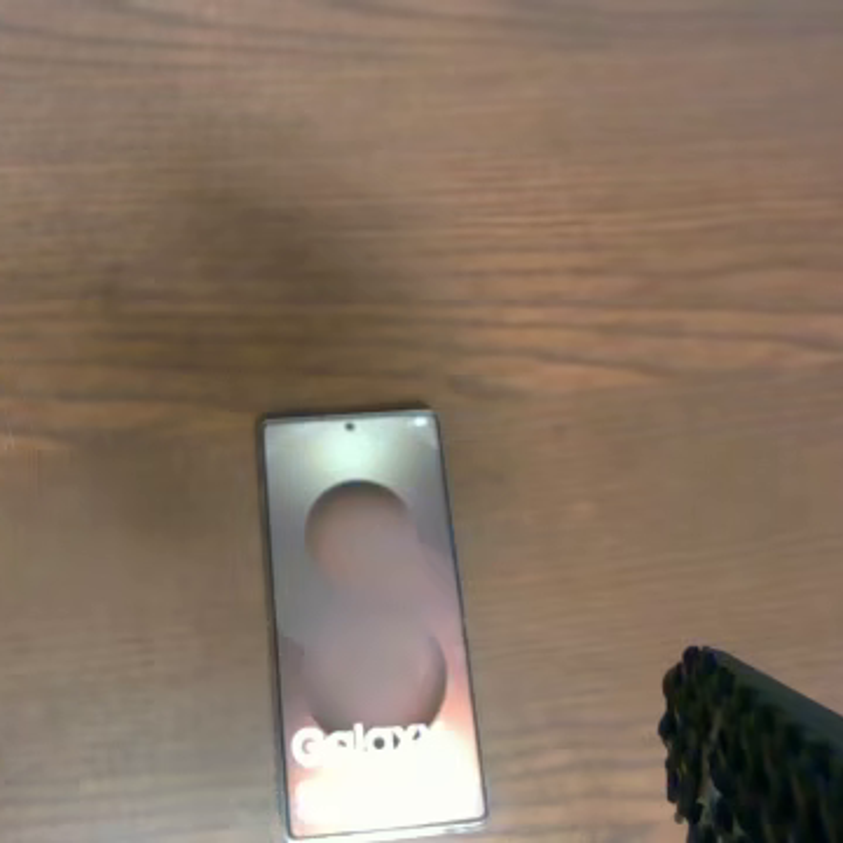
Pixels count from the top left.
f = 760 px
Counting only the direction the gripper points, the phone at <380, 748> is ahead of the jaw tips by 137 millimeters.
The side offset from the fingertips to the phone at <380, 748> works out to 28 millimeters to the right.
